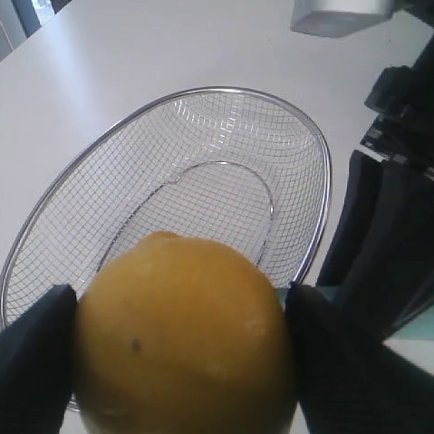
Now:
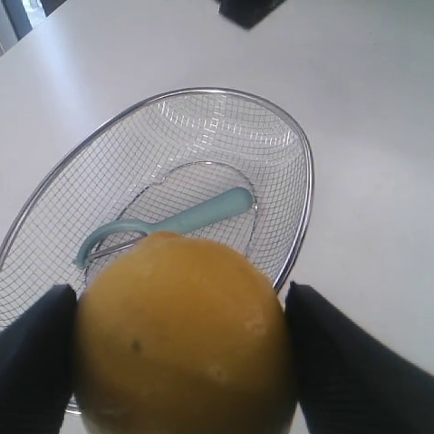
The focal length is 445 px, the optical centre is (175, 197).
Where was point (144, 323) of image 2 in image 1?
moved
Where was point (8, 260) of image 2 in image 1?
[22, 255]
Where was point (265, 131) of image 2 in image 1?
[282, 133]
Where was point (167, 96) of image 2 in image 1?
[183, 94]
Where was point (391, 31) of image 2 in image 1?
[415, 33]
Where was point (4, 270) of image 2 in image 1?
[17, 265]
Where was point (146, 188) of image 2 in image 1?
[160, 187]
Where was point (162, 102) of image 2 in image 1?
[179, 101]
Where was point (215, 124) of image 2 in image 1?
[232, 124]
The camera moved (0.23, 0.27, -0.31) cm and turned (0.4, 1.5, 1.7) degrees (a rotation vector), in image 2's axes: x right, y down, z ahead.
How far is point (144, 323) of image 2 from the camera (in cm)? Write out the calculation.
Same point in image 1: it moved, so can't triangulate
Estimated depth ≈ 9.5 cm
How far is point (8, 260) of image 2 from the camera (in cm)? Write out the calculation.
Same point in image 1: (22, 255)
Lens distortion: small
With the camera's turn undone = (22, 255) rotated by (-0.4, -1.5, -1.7) degrees = (11, 263)
Shift in x = 11 − 8 = 3 px, too small to triangulate
Estimated depth ≈ 36.1 cm
